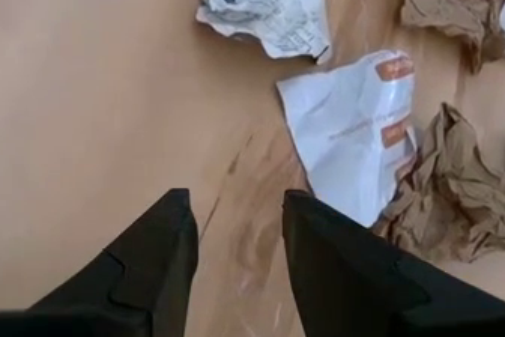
Input: If the brown paper scrap seen at 460,214 and the white paper scrap seen at 271,8 swapped places, which way would the white paper scrap seen at 271,8 have to move across the image, left or right?
Output: Right.
Input: Suppose two grippers wait at opposite side edges of the image. Which one, right or left, has the longer reach to the brown paper scrap seen at 460,214?
Output: Left.
